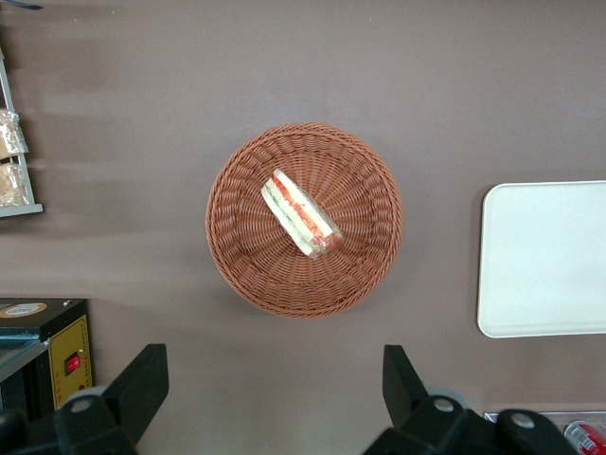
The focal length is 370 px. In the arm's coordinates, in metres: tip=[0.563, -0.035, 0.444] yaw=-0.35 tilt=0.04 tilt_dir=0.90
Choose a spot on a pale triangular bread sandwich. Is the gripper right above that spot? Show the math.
Pale triangular bread sandwich: pixel (301, 214)
Spot straight below the gripper: (292, 239)
Gap right in the image ≈ 0.013 m
Gap up in the image ≈ 0.031 m
Image right, in the arm's axes = (cos(yaw), sin(yaw)) = (cos(-0.35), sin(-0.35)) = (0.939, -0.343)
Image up, in the arm's axes = (-sin(yaw), cos(yaw)) = (0.343, 0.939)
Move = gap right · image right + gap up · image up = 0.013 · (0.939, -0.343) + 0.031 · (0.343, 0.939) = (0.023, 0.025) m
Goal = tip + move = (0.563, -0.035) + (0.023, 0.025) = (0.586, -0.010) m
Distance to move = √(0.023² + 0.025²) = 0.034 m
Lined up (within 0.02 m)? 0.034 ≥ 0.02, so no
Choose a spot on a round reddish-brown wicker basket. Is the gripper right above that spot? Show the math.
Round reddish-brown wicker basket: pixel (239, 275)
Spot straight below the gripper: (292, 239)
Gap right in the image ≈ -0.085 m
Gap up in the image ≈ -0.066 m
Image right, in the arm's axes = (cos(yaw), sin(yaw)) = (cos(-0.35), sin(-0.35)) = (0.939, -0.343)
Image up, in the arm's axes = (-sin(yaw), cos(yaw)) = (0.343, 0.939)
Move = gap right · image right + gap up · image up = -0.085 · (0.939, -0.343) + (-0.066) · (0.343, 0.939) = (-0.102, -0.033) m
Goal = tip + move = (0.563, -0.035) + (-0.102, -0.033) = (0.461, -0.068) m
Distance to move = √((-0.102)² + (-0.033)²) = 0.107 m
Lined up (within 0.02 m)? 0.107 ≥ 0.02, so no
